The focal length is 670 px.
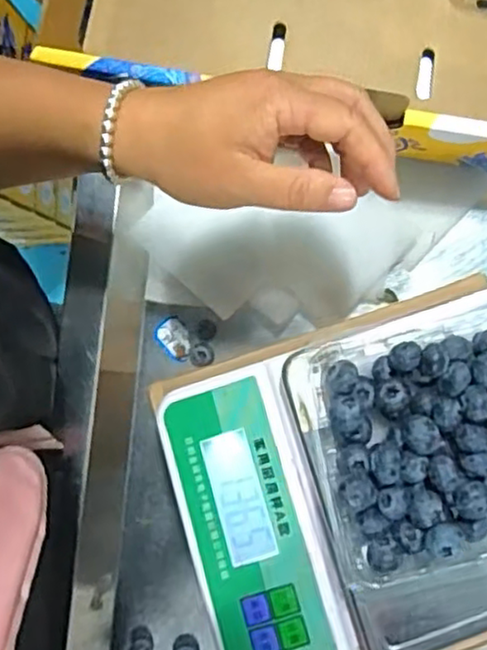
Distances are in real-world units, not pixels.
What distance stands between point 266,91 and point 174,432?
180mm

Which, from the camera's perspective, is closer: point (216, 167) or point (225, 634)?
point (216, 167)

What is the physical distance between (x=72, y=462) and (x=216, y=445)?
0.499 ft

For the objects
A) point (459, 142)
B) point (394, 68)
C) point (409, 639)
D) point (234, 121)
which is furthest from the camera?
point (394, 68)

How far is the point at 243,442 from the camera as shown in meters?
0.352

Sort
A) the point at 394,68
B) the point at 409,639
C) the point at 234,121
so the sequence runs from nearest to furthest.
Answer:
the point at 234,121, the point at 409,639, the point at 394,68

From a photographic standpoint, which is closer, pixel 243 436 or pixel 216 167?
pixel 216 167

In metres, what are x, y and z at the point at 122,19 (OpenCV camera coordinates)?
(-0.091, -0.229, 0.482)

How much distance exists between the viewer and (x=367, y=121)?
0.967 feet

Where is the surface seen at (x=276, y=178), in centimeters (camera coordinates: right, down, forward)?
(1.5, -6.5, 28.8)

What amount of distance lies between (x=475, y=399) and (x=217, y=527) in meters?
0.146

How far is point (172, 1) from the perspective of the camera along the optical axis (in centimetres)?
47.9

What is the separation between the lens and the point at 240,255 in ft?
1.490

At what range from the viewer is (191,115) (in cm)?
28.7

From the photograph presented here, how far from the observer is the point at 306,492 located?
0.346m

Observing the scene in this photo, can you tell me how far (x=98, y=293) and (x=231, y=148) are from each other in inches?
8.52

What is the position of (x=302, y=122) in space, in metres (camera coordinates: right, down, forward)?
(0.026, -0.090, 0.287)

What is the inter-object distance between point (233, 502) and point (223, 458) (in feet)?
0.071

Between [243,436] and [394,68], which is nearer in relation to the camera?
[243,436]

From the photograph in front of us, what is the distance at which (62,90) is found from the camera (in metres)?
0.304

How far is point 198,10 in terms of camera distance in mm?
475

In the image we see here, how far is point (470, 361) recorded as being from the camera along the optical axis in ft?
1.001
